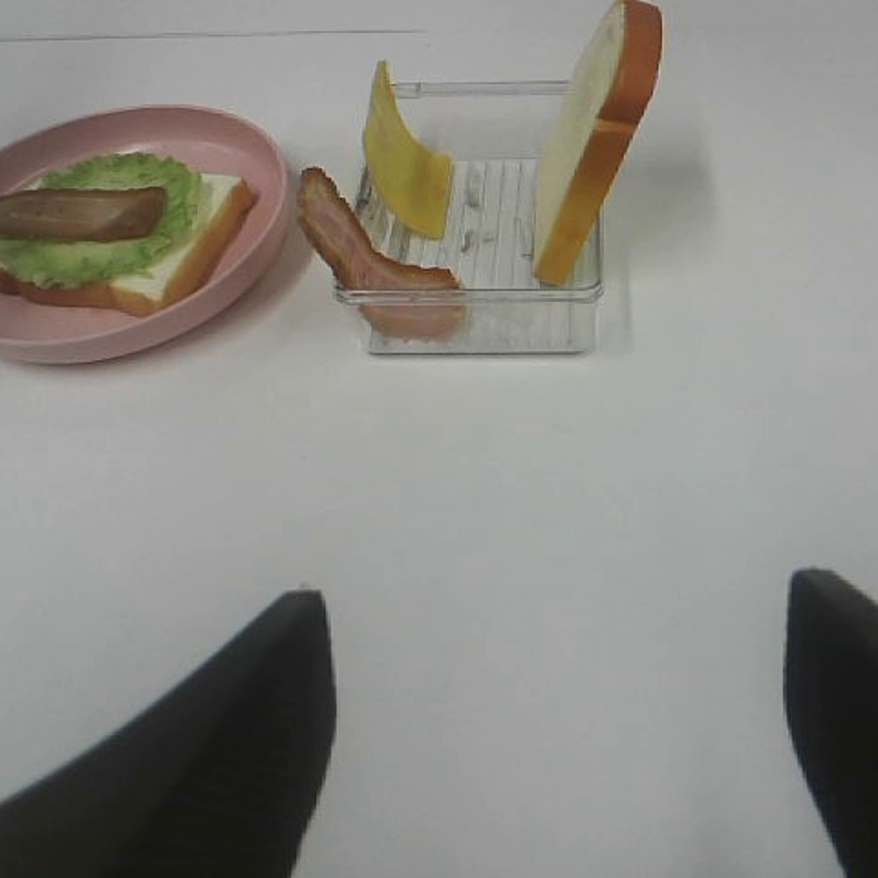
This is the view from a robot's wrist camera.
Measured against the claw, the slice at (611, 86) lies right.
For the fingertips to be even with the slice at (611, 86), the arm must advance 0.322m.
The left/right gap between the gripper fingers and the bacon at (335, 233) measures 0.094m left.
In the gripper's frame, the slice at (611, 86) sits relative to its pointing line, up or down, at 0.060m up.
The fingertips would come level with the bacon at (335, 233) after a forward move of 0.341m.
